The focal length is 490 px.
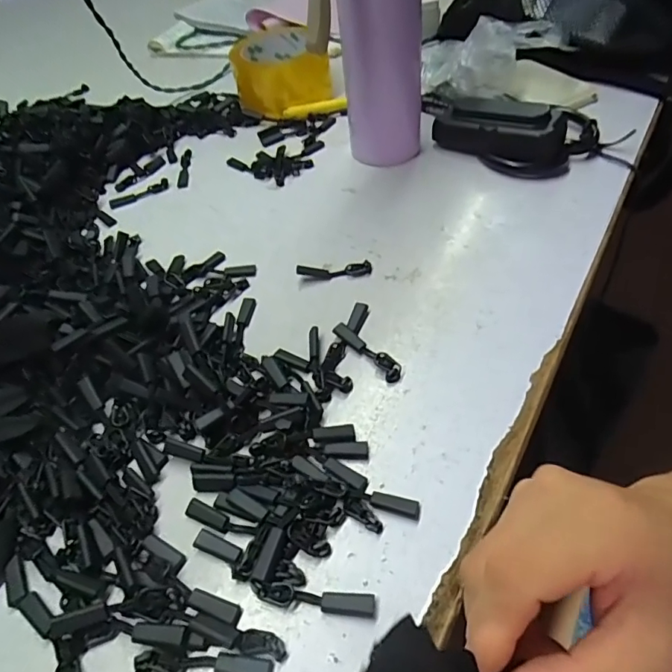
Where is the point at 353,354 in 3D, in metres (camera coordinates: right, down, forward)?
(0.011, 0.012, 0.313)

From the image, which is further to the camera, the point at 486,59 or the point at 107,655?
the point at 486,59

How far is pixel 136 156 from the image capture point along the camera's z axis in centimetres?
49.0

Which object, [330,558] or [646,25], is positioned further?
[646,25]

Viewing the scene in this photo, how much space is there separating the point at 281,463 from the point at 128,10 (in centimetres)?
112.9

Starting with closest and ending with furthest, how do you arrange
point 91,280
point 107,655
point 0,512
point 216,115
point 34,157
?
point 107,655, point 0,512, point 91,280, point 34,157, point 216,115

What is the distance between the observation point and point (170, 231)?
41.7 cm

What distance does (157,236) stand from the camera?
0.414m

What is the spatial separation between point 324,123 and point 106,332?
31.7 cm

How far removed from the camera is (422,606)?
0.218 metres

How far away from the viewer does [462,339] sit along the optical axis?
0.313 m

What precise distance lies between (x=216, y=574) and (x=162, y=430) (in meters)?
0.087

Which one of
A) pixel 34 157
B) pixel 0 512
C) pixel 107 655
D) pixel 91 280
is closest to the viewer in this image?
pixel 107 655

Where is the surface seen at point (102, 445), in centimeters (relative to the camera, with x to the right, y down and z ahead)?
(-13.2, 6.2, 27.8)

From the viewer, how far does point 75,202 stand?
0.440 meters

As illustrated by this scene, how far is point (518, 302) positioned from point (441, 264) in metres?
0.061

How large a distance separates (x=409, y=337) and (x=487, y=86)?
302mm

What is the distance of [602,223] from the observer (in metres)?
0.365

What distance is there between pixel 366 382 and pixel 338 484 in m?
0.068

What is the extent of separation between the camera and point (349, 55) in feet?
1.303

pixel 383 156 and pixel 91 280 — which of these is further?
pixel 383 156

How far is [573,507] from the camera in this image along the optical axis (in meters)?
0.162

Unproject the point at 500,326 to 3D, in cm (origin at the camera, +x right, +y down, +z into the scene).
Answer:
(10.6, -0.6, 31.7)
